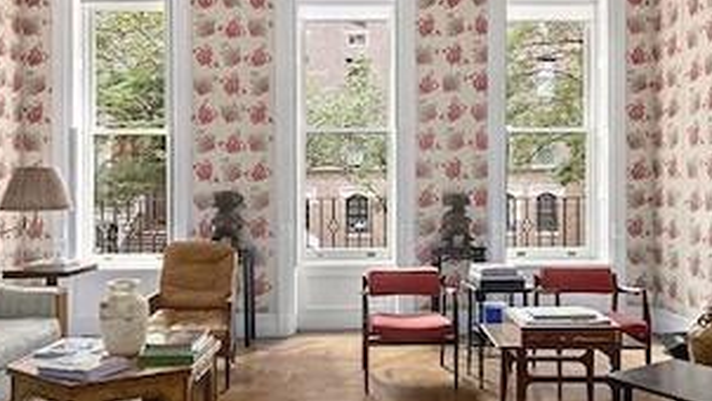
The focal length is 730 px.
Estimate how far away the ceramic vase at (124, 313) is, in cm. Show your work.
Edges: (125, 279), (125, 358)
Real size ≈ 40.0 cm
Size in pixels = 358 - 279 = 79 px
Distance from the camera = focal length × real size / size in pixels = 730 × 40.0 / 79 = 369.6 cm
